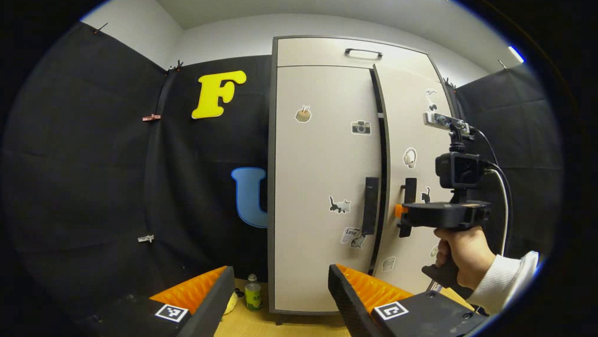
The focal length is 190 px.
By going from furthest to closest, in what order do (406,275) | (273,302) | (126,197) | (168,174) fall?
1. (168,174)
2. (126,197)
3. (273,302)
4. (406,275)

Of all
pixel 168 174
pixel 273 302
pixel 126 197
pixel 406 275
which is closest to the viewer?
pixel 406 275

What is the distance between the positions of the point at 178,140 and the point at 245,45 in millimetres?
777

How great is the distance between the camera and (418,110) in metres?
0.42

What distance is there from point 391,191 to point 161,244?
109.0 cm

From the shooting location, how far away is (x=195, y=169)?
0.82 m

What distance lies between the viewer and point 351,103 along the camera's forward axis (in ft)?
1.45

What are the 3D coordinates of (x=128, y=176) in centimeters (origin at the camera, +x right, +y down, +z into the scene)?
(-77.9, 2.3, 61.0)

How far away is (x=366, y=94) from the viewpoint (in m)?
0.44

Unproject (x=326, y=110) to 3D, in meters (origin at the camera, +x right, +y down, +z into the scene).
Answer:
(0.069, -0.162, 0.444)

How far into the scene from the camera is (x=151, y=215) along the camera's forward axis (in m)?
0.73

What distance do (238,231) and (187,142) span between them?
22.31 inches

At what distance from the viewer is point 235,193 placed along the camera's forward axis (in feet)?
2.73

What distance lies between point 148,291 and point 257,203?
2.802 ft

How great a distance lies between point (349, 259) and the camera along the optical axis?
16.87 inches

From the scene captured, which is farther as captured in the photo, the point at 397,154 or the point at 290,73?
the point at 290,73

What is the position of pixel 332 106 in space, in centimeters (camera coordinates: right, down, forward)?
(8.5, -17.5, 44.4)

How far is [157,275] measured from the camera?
0.66 m

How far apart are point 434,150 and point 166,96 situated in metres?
1.25

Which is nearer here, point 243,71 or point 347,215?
point 347,215

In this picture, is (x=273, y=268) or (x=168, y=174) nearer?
(x=273, y=268)

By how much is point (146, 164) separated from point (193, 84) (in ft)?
1.83

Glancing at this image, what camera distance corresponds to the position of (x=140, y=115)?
671 mm
